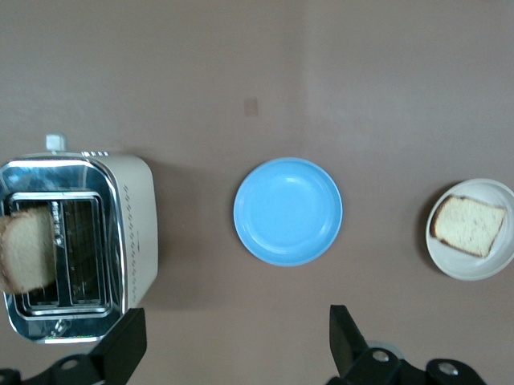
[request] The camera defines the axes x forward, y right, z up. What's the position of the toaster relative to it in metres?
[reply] (0.385, -0.202, 0.002)
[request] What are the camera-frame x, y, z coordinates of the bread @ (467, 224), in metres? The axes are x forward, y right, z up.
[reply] (0.595, 0.400, -0.055)
